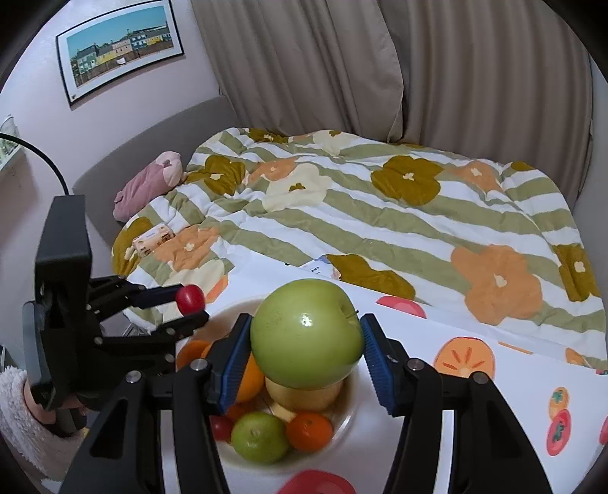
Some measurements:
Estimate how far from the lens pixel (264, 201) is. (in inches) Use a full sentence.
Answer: In camera coordinates, pixel (264, 201) has a depth of 32.0 inches.
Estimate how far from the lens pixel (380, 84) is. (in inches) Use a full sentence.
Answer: In camera coordinates, pixel (380, 84) has a depth of 28.2 inches.
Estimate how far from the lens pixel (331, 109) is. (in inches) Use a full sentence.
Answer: In camera coordinates, pixel (331, 109) has a depth of 39.6 inches.
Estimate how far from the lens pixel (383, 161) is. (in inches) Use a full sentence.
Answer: In camera coordinates, pixel (383, 161) has a depth of 32.4 inches.
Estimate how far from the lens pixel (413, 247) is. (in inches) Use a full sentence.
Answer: In camera coordinates, pixel (413, 247) has a depth of 21.2 inches.
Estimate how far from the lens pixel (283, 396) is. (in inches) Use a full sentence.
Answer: In camera coordinates, pixel (283, 396) has a depth of 6.6 inches.
